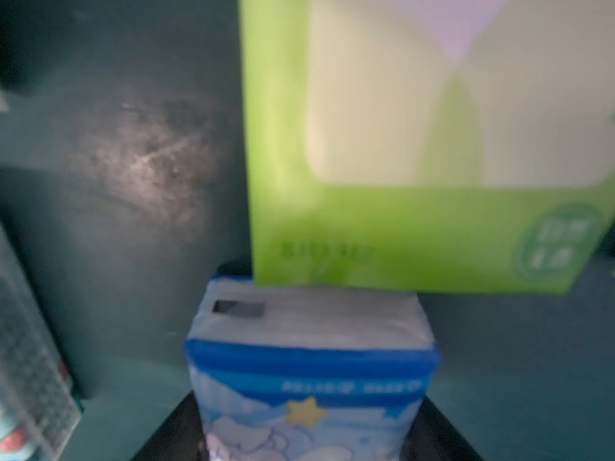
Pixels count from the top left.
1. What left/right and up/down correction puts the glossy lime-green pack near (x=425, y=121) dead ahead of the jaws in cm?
1.3 right, 8.3 up
